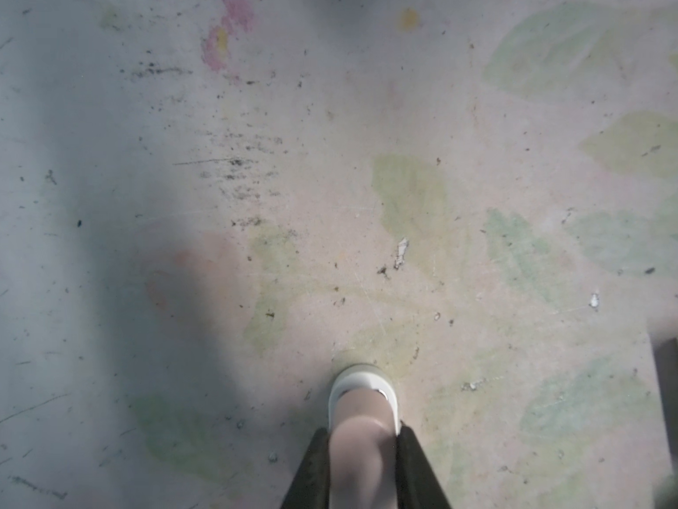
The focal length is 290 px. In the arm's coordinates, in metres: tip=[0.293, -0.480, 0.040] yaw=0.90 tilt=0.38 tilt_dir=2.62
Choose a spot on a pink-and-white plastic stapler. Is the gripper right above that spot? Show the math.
Pink-and-white plastic stapler: at (363, 406)
Going straight down, the gripper lands at: (359, 438)
Offset right in the image ≈ 0.002 m
Offset up in the image ≈ 0.009 m
Image right, in the arm's axes = (cos(yaw), sin(yaw)) = (cos(0.90), sin(0.90)) = (0.622, 0.783)
Image up, in the arm's axes = (-sin(yaw), cos(yaw)) = (-0.783, 0.622)
Move = offset right × image right + offset up × image up = 0.002 × (0.622, 0.783) + 0.009 × (-0.783, 0.622) = (-0.006, 0.007) m
Target = tip + move = (0.293, -0.480) + (-0.006, 0.007) = (0.287, -0.473) m
Distance to move = √((-0.006)² + 0.007²) = 0.009 m
Lined up (within 0.02 m)? 0.009 < 0.02, so yes
